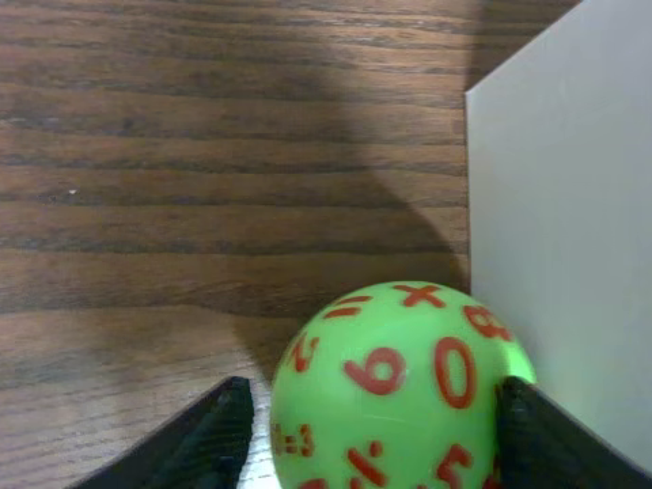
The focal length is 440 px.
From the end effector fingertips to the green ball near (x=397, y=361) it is 1.8 centimetres.
